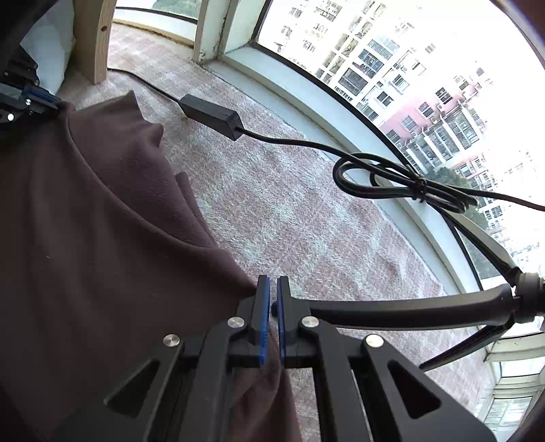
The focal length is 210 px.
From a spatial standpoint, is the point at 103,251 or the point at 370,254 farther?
the point at 370,254

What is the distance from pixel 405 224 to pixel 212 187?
0.739 ft

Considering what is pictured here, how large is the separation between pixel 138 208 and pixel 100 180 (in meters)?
0.051

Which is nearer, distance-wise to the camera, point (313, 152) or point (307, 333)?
point (307, 333)

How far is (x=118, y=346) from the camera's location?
10.3 centimetres

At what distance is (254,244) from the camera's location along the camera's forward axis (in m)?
0.161

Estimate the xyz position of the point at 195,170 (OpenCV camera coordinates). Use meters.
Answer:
(-0.065, -0.047, 0.163)

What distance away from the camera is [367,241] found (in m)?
0.196

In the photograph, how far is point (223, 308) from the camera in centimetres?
13.9

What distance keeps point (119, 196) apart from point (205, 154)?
0.084 metres

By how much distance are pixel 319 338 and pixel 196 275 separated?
0.098 m

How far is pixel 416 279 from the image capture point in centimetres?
20.7

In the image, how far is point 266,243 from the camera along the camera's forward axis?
0.165 m

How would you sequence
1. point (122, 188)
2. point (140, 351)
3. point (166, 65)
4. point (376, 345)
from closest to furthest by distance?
point (376, 345)
point (140, 351)
point (122, 188)
point (166, 65)

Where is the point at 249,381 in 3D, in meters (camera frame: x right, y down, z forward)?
(-0.017, 0.118, 0.126)

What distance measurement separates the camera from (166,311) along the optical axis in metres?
0.126

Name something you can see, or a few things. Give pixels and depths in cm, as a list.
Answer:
- black power adapter [211,115]: 15.3 cm

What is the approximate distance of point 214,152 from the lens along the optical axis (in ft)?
0.569
